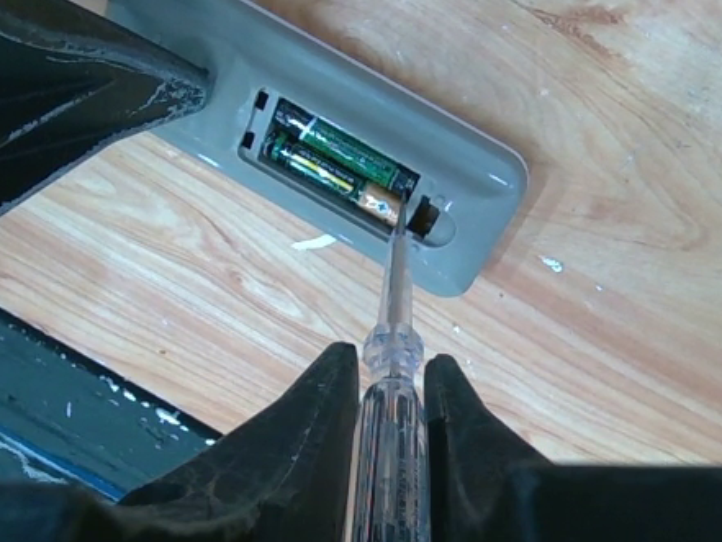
Operator: How far off is pixel (686, 375) from whoever took this picture (cm)?
Robot: About 21cm.
Operator: Say the depth of pixel (500, 169). Report lengths in cm.
Robot: About 19cm.
Operator: Would you say pixel (200, 151) or pixel (12, 56) is farther from the camera?
Robot: Pixel (200, 151).
